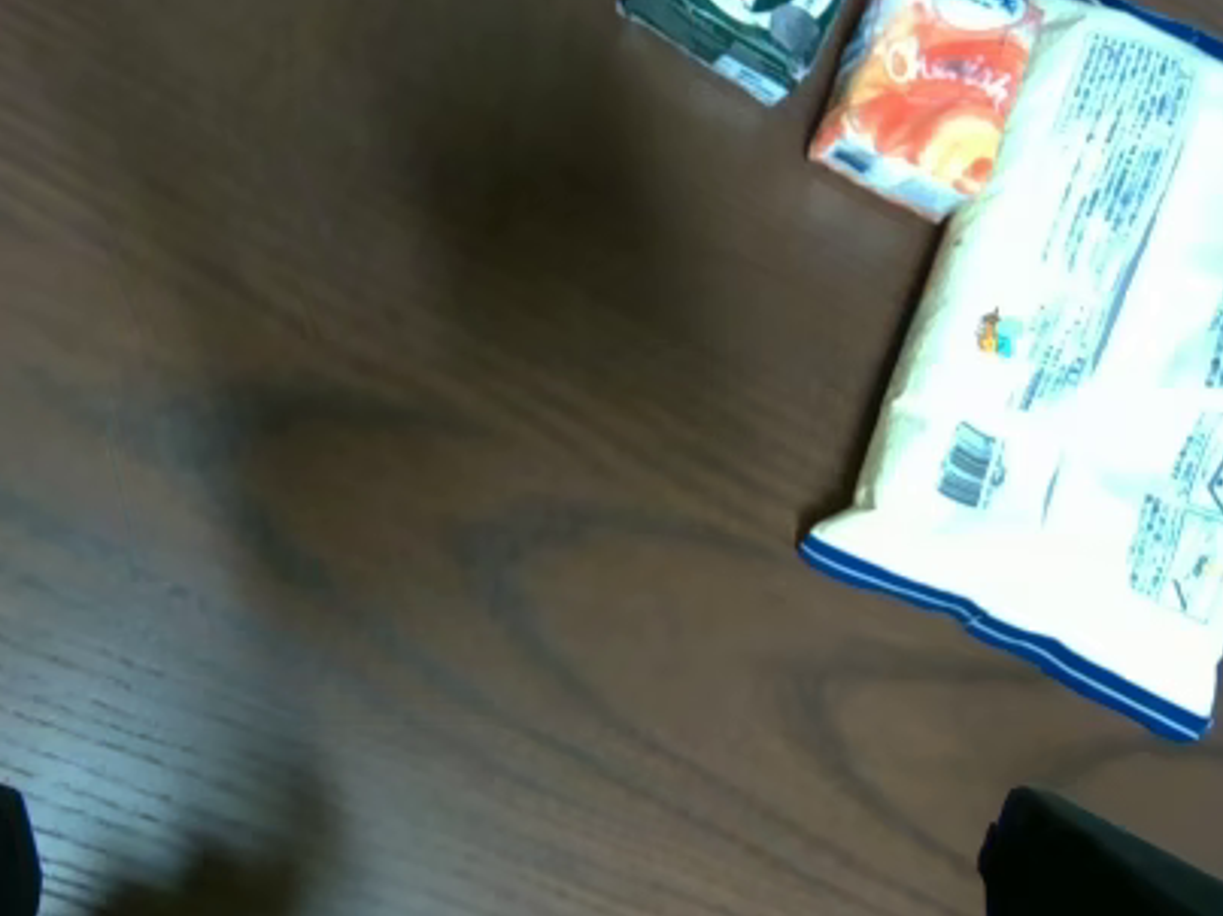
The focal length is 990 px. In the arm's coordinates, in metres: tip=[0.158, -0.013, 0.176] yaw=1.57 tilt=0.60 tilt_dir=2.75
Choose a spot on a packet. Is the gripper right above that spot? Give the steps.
Packet: pixel (936, 56)
Going straight down, the gripper lands at: (329, 679)
Gap right in the image ≈ 0.177 m
Gap up in the image ≈ 0.189 m
Image right, in the arm's axes = (cos(yaw), sin(yaw)) = (cos(1.57), sin(1.57)) = (0.001, 1.000)
Image up, in the arm's axes = (-sin(yaw), cos(yaw)) = (-1.000, 0.001)
Move = gap right * image right + gap up * image up = 0.177 * (0.001, 1.000) + 0.189 * (-1.000, 0.001) = (-0.189, 0.177) m
Target = tip + move = (0.158, -0.013) + (-0.189, 0.177) = (-0.031, 0.164) m
Length of the move = sqrt((-0.189)^2 + 0.177^2) = 0.259 m
Lined up (within 0.02 m)? 0.259 >= 0.02, so no
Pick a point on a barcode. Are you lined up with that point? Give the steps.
Barcode: pixel (969, 468)
Going straight down, the gripper lands at: (329, 679)
Gap right in the image ≈ 0.186 m
Gap up in the image ≈ 0.062 m
Image right, in the arm's axes = (cos(yaw), sin(yaw)) = (cos(1.57), sin(1.57)) = (0.001, 1.000)
Image up, in the arm's axes = (-sin(yaw), cos(yaw)) = (-1.000, 0.001)
Move = gap right * image right + gap up * image up = 0.186 * (0.001, 1.000) + 0.062 * (-1.000, 0.001) = (-0.062, 0.186) m
Target = tip + move = (0.158, -0.013) + (-0.062, 0.186) = (0.096, 0.173) m
Length of the move = sqrt((-0.062)^2 + 0.186^2) = 0.196 m
Lined up (within 0.02 m)? 0.196 >= 0.02, so no
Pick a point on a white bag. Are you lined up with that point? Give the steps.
White bag: pixel (1051, 517)
Going straight down, the gripper lands at: (329, 679)
Gap right in the image ≈ 0.209 m
Gap up in the image ≈ 0.048 m
Image right, in the arm's axes = (cos(yaw), sin(yaw)) = (cos(1.57), sin(1.57)) = (0.001, 1.000)
Image up, in the arm's axes = (-sin(yaw), cos(yaw)) = (-1.000, 0.001)
Move = gap right * image right + gap up * image up = 0.209 * (0.001, 1.000) + 0.048 * (-1.000, 0.001) = (-0.048, 0.209) m
Target = tip + move = (0.158, -0.013) + (-0.048, 0.209) = (0.110, 0.196) m
Length of the move = sqrt((-0.048)^2 + 0.209^2) = 0.214 m
Lined up (within 0.02 m)? 0.214 >= 0.02, so no
